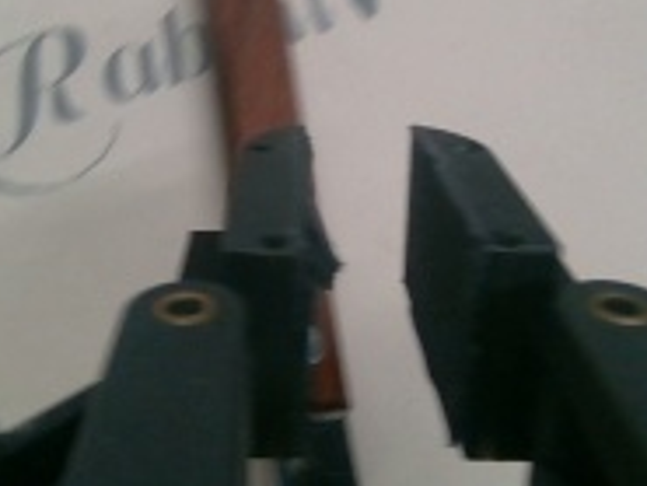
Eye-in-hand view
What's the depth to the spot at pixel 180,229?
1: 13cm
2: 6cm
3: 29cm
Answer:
1
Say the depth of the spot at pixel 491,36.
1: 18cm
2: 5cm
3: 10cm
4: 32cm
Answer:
1
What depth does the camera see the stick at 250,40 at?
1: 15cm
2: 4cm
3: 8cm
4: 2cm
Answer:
1
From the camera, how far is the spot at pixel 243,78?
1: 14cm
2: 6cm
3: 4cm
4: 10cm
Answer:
1
